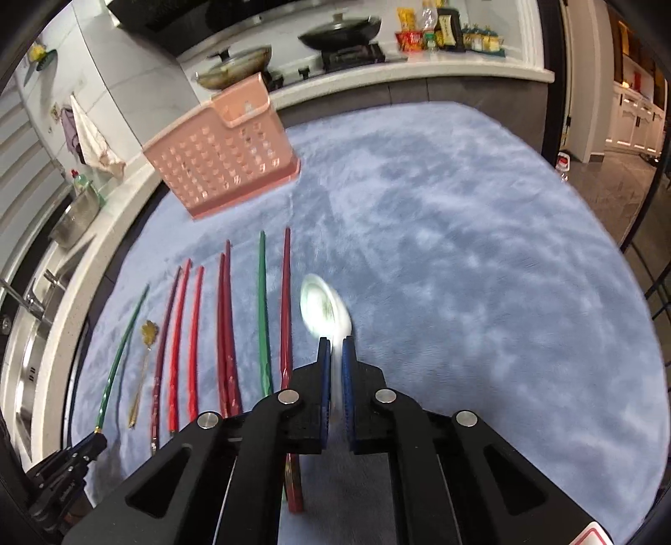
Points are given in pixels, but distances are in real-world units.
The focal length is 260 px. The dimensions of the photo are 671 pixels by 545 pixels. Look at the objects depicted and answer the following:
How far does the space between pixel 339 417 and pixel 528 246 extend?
0.599ft

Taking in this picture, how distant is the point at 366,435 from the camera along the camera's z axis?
0.066 meters

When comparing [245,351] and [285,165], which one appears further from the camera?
[285,165]

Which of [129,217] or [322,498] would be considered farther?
[129,217]

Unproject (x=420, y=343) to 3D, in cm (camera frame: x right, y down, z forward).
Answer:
(5.1, 3.8, 15.2)

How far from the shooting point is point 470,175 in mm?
221

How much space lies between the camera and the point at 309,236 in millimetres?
235

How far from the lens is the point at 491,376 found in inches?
4.92

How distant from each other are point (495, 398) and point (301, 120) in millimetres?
797

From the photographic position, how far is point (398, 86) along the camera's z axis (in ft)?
1.921

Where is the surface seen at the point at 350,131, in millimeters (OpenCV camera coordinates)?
(21, -235, 359)

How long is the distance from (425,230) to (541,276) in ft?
0.329

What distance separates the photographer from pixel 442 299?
163 millimetres

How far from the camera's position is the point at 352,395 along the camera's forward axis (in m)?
0.083

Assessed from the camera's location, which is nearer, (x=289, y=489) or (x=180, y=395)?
(x=289, y=489)

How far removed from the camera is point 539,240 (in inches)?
6.27

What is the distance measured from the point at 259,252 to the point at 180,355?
0.414ft

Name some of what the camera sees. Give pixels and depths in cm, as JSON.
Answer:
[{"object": "white ceramic spoon", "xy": [325, 308], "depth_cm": 16.9}]
